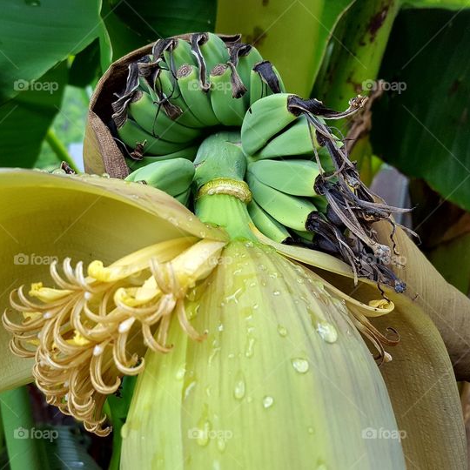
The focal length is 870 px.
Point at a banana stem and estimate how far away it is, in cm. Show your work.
Pixel: (225, 214)
Edges: (198, 198), (256, 238)
Size in the image = sqrt((256 - 198)^2 + (238 - 198)^2) = 70 px
Physical size ≈ 4.6 cm
Distance from the camera = focal length * physical size / size in the image = 870 * 4.6 / 70 = 57.2 cm
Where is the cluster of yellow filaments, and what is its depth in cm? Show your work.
Pixel: (104, 321)
Edges: (33, 375), (219, 241)
Size in the image = sqrt((219 - 33)^2 + (375 - 241)^2) = 229 px
Physical size ≈ 13.2 cm
Distance from the camera = focal length * physical size / size in the image = 870 * 13.2 / 229 = 50.1 cm
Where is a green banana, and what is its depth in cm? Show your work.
Pixel: (287, 176)
Edges: (248, 168), (314, 181)
Size in the image = sqrt((314 - 248)^2 + (181 - 168)^2) = 67 px
Physical size ≈ 4.5 cm
Distance from the camera = focal length * physical size / size in the image = 870 * 4.5 / 67 = 58.4 cm
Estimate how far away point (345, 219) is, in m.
0.550
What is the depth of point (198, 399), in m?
0.463
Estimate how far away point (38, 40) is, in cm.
77.7
